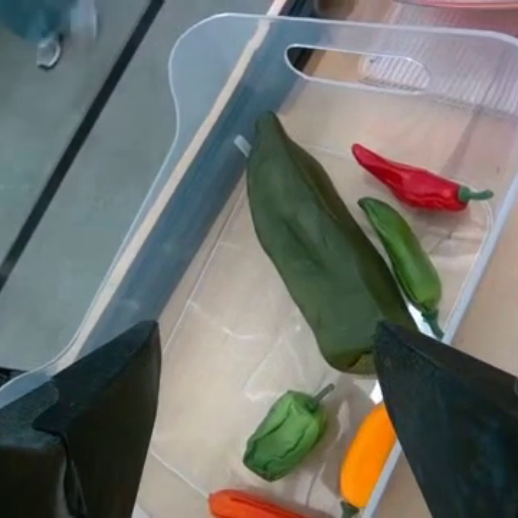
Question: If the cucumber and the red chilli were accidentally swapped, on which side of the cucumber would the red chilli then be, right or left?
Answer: left

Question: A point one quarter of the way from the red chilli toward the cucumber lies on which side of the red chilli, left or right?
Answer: left

